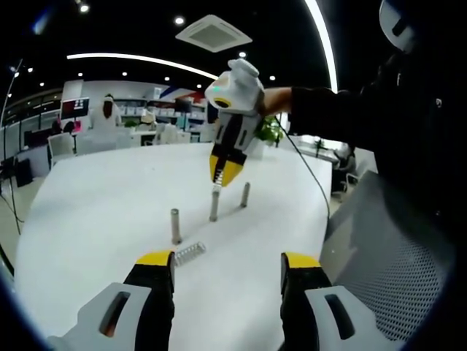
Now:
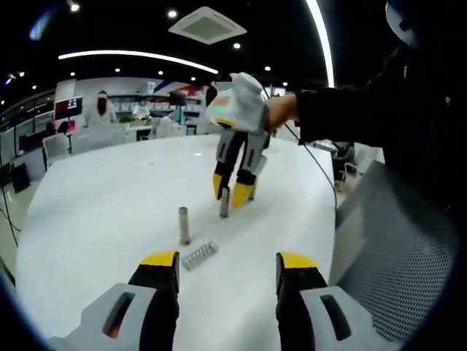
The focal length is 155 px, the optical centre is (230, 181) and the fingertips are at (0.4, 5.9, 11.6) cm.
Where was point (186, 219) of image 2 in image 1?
[177, 220]
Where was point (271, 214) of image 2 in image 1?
[261, 220]
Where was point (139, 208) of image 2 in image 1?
[137, 209]
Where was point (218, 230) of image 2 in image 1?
[208, 232]
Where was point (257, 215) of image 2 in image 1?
[247, 220]
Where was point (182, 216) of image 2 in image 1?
[174, 216]
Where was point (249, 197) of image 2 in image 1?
[241, 203]
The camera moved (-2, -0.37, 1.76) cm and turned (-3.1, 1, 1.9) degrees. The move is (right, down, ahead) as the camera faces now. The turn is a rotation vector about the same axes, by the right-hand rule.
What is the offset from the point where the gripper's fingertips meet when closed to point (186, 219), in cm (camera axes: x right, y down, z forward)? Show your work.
Match in image 1: (177, 220)
Lens distortion: too large to triangulate
Estimated depth ≈ 18.4 cm
Right of the camera ≈ -5.6 cm
Down from the camera ≈ 4.8 cm
Offset = (right, down, depth) − fingertips = (-5.6, 4.8, 18.4) − (0.4, 5.9, 11.6) = (-6.0, -1.1, 6.8) cm
Would the fingertips close on that exact spot? no
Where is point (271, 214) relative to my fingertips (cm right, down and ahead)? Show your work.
Match in image 1: (261, 220)
Lens distortion: small
Corrected for the turn = (261, 220) rotated by (3.1, -1, -1.9) degrees = (259, 210)
Disparity in x = 259 − 271 = -12 px
Pixels from centre = 259 − 230 = 29 px
Depth = (focal length × move right − pixels from centre × move ahead) / disparity = (155 × (-2) − 29 × 1.76) / (-12) = (-310 − 51.04) / (-12) = -361.04 / (-12) = 30.1 cm
Right of the camera ≈ 8.1 cm
Down from the camera ≈ 6.7 cm
Offset = (right, down, depth) − fingertips = (8.1, 6.7, 30.1) − (0.4, 5.9, 11.6) = (7.7, 0.8, 18.5) cm
Would the fingertips close on that exact spot? no
